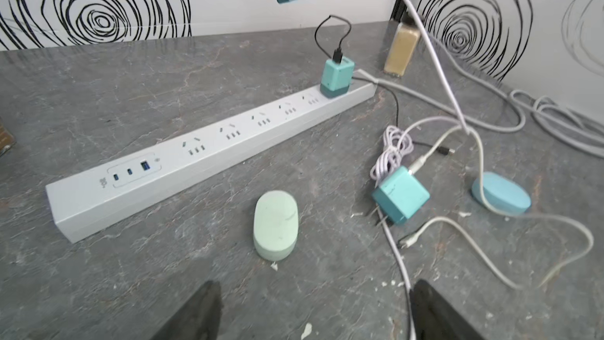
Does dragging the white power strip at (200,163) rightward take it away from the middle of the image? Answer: No
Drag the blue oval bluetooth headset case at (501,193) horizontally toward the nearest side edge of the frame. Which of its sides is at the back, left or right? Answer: Left
